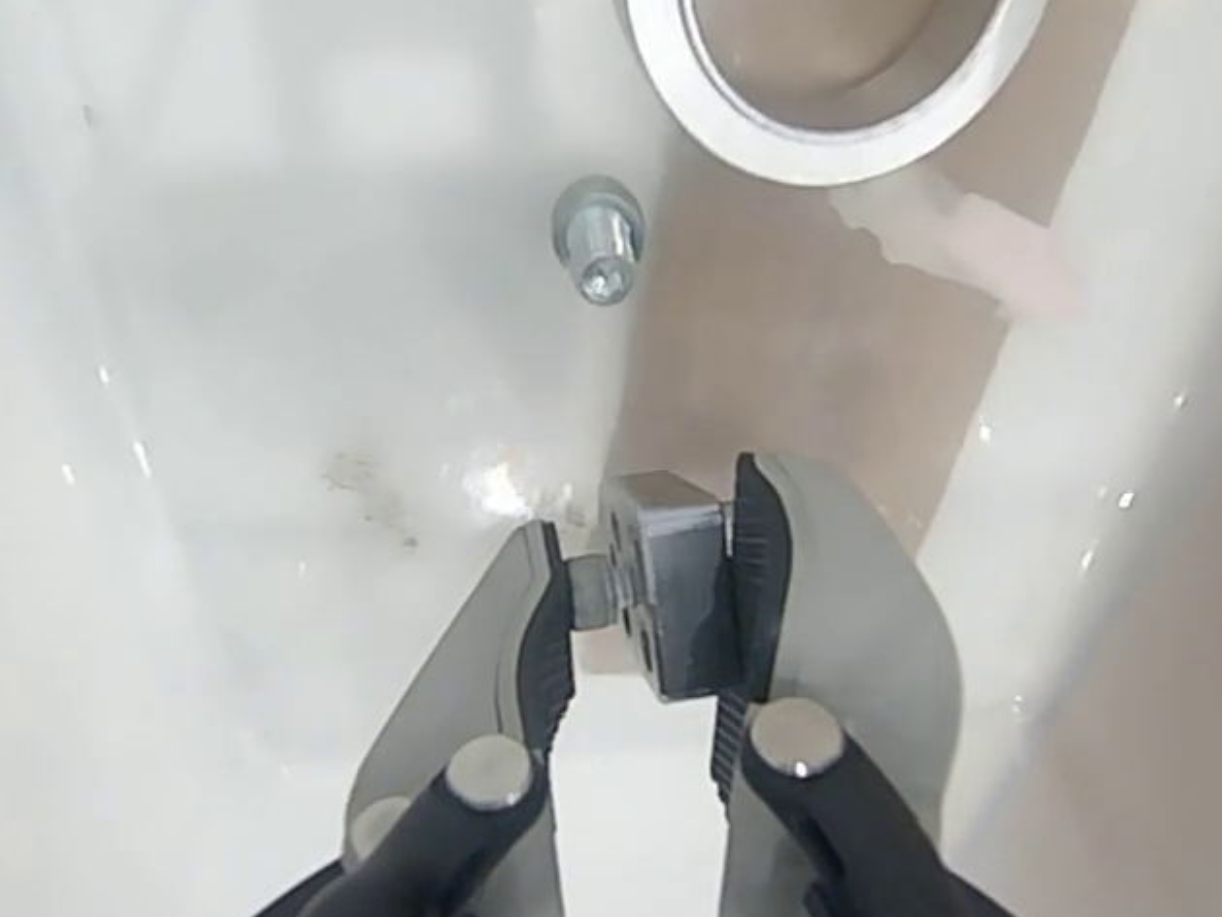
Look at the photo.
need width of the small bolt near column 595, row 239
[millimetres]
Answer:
~13 mm
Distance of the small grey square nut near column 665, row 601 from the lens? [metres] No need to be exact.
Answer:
~0.12 m
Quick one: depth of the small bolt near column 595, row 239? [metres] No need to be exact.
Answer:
~0.13 m
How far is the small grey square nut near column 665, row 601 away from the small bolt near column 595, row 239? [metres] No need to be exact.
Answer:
~0.05 m
